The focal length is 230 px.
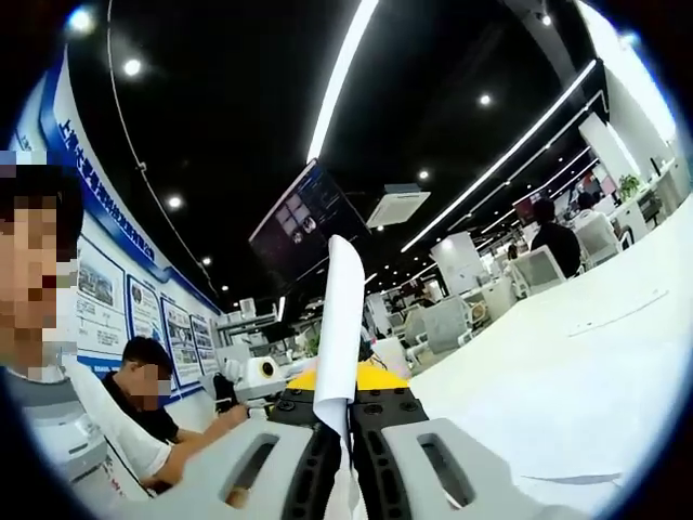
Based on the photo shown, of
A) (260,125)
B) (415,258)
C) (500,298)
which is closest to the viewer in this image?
(260,125)

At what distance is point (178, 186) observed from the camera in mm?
2032

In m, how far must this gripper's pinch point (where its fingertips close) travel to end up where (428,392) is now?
0.462

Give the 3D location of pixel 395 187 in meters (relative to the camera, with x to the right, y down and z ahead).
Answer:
(0.709, -1.093, 3.148)

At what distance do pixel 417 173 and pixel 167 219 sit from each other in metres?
3.812

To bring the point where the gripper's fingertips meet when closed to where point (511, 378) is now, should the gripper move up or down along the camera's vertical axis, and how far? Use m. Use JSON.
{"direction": "down", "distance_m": 0.168}

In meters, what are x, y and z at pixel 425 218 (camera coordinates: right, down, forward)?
(1.737, -0.998, 4.818)

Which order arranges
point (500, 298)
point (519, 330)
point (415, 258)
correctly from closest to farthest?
1. point (519, 330)
2. point (500, 298)
3. point (415, 258)

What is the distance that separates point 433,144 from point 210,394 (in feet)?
15.059

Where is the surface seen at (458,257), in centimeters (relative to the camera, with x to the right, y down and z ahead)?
(275.1, -14.1, 516.3)

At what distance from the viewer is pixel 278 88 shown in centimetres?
155.4

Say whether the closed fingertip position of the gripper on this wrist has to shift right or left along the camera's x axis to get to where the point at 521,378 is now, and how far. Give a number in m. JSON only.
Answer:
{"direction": "right", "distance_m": 0.311}

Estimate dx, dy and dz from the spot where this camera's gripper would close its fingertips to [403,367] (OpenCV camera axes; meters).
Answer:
(0.538, 0.969, 1.889)

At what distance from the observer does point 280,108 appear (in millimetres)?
1776

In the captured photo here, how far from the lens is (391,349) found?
81.86 inches

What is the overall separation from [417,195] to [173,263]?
386.2 centimetres

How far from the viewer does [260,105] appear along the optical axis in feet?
5.440

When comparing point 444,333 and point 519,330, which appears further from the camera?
point 444,333

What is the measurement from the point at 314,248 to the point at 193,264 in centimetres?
361.2

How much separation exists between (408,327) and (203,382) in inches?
113.52

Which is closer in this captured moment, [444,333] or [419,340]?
[444,333]

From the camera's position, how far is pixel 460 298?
2.000 metres

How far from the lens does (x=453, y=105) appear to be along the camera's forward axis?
223.3 cm

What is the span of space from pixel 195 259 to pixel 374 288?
391.4 centimetres

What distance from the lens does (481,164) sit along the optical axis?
11.756 ft

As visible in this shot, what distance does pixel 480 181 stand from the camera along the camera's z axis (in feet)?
11.760
